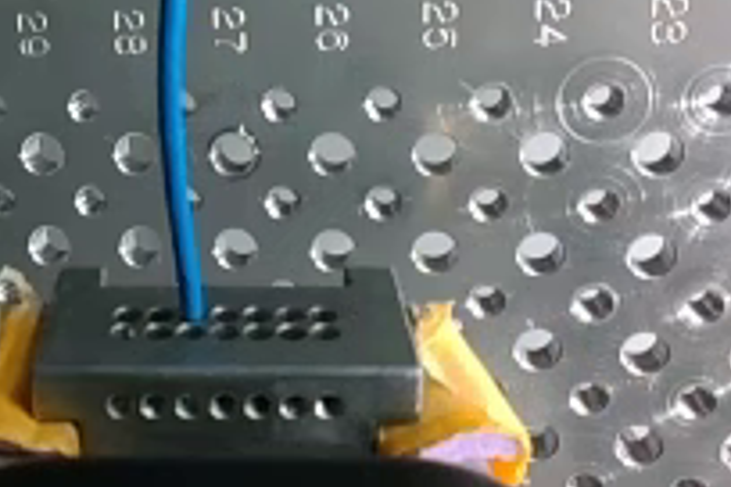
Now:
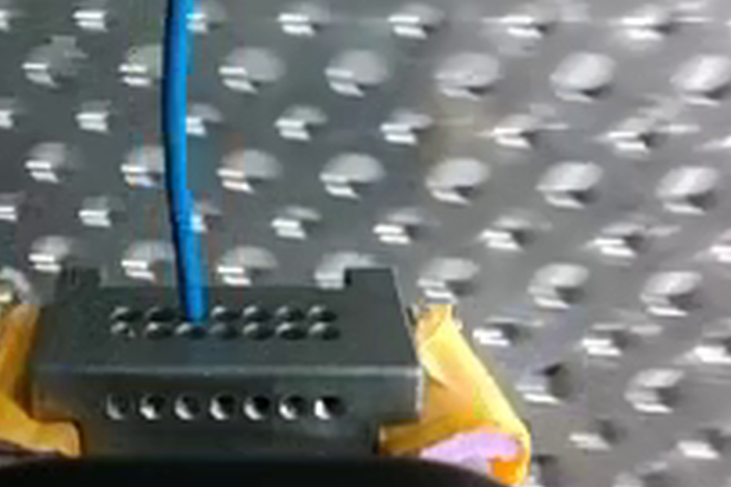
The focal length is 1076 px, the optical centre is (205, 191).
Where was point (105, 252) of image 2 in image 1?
hidden
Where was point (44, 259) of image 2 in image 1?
hidden
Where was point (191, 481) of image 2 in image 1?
on the gripper
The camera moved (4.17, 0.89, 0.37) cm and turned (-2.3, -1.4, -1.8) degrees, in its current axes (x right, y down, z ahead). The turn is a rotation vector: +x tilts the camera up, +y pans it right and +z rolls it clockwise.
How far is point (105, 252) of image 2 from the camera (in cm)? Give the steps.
In image 1: hidden, so can't triangulate
Estimated depth ≈ 22.2 cm
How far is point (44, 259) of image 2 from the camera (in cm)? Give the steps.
In image 1: hidden, so can't triangulate
Estimated depth ≈ 22.5 cm
